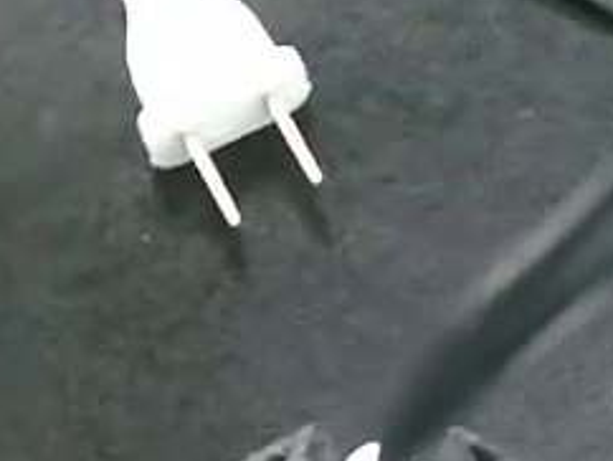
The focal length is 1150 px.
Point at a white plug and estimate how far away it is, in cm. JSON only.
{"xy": [211, 77], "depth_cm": 15.3}
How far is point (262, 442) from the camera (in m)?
0.156
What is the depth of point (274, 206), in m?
0.163
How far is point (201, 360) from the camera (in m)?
0.158
